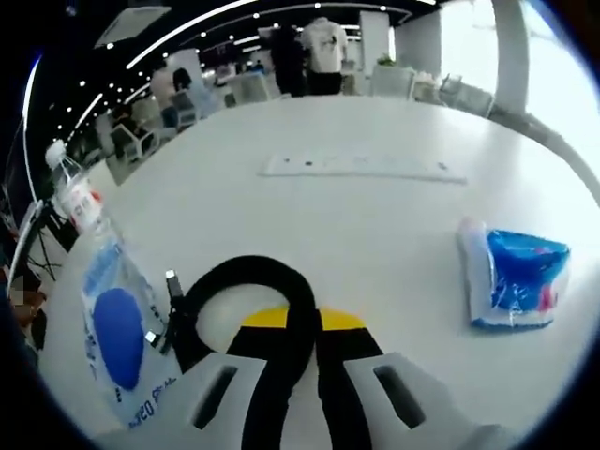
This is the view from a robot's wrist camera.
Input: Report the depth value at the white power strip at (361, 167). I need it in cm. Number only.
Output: 24.2
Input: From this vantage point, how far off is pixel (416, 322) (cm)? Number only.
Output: 10.3
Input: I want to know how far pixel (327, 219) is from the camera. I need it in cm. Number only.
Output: 18.1
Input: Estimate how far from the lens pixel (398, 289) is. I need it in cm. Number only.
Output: 12.4
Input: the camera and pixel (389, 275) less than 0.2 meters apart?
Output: Yes.
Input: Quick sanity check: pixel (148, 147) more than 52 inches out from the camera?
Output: Yes.
